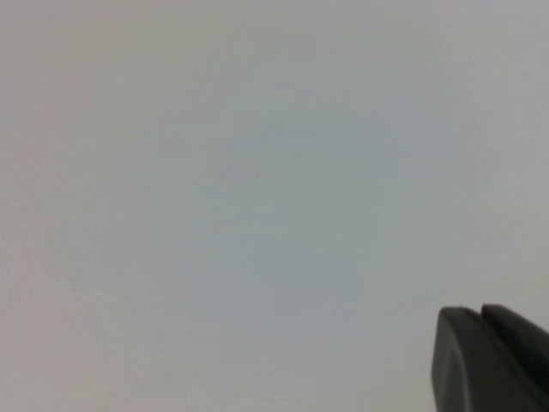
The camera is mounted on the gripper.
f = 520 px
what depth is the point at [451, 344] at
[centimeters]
approx. 9.8 centimeters
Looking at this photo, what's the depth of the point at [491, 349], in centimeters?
approx. 8.9 centimeters
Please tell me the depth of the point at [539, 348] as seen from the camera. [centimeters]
approx. 8.9 centimeters
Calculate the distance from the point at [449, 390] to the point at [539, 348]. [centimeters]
approx. 1.9 centimeters
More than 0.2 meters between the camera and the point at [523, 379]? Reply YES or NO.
NO
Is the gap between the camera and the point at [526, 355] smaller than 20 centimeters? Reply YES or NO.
YES
